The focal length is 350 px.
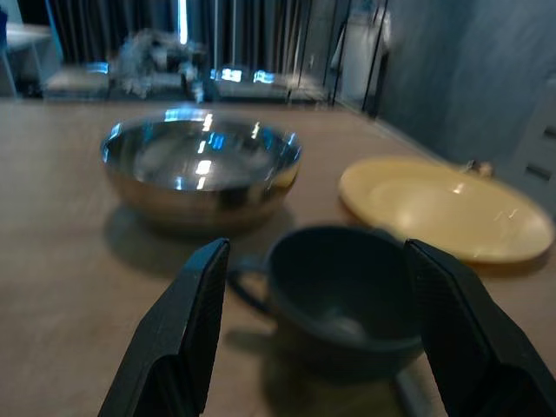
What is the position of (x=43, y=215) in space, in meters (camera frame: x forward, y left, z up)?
(0.307, 0.208, -0.008)

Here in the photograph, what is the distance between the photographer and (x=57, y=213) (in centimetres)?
31.2

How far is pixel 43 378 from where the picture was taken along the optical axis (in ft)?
0.588

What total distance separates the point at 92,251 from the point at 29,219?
3.25 inches

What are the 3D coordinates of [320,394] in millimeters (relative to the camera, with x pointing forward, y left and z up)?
(181, -22, -98)

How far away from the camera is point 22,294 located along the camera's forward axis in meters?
0.229

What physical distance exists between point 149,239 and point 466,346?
10.00 inches

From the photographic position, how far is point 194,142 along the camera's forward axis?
1.122 feet

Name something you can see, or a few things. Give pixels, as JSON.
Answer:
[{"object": "cup", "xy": [347, 295]}]

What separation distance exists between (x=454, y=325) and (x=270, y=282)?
0.106 metres

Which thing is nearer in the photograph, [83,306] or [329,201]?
[83,306]

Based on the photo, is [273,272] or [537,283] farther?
[537,283]

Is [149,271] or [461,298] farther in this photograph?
[149,271]

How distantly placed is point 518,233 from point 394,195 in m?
0.119

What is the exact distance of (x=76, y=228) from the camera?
29.5cm

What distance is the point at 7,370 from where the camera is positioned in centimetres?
18.3

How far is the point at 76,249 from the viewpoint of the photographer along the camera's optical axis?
0.270 metres

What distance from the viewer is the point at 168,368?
0.064 metres
